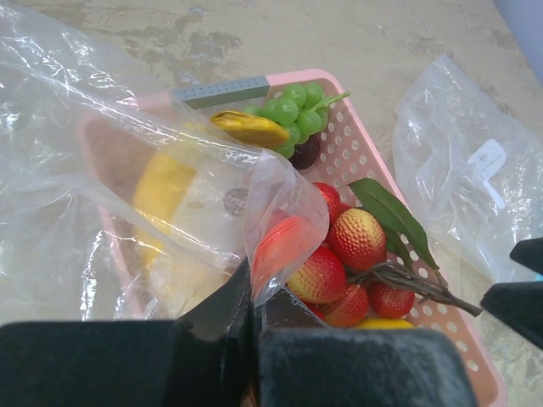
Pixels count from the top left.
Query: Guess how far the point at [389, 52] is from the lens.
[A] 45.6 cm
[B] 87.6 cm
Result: A
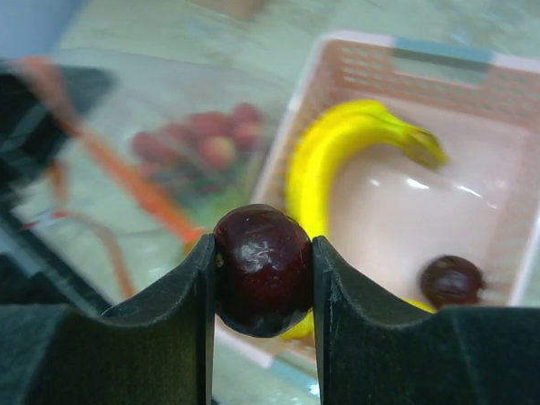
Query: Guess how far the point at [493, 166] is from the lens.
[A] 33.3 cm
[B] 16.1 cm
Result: A
